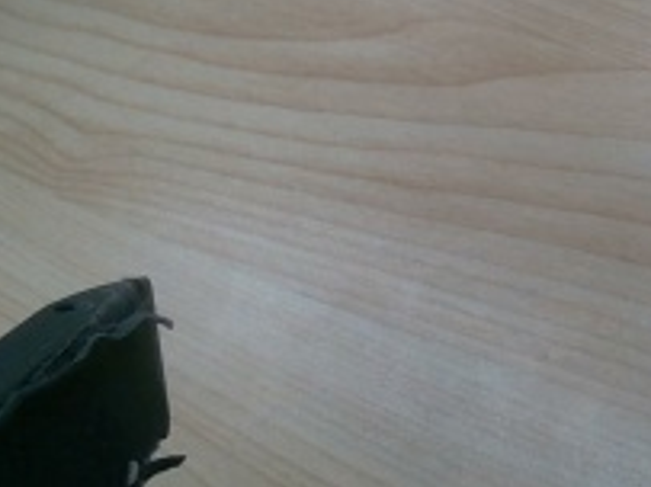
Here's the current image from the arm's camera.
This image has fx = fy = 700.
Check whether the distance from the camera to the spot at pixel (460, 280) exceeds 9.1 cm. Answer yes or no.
Yes
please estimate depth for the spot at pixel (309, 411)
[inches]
5.2 in
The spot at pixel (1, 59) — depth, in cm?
20.8 cm
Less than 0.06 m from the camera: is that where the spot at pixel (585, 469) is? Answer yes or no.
No
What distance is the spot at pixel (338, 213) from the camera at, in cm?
15.5 cm
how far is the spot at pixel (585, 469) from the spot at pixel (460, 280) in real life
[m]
0.044 m
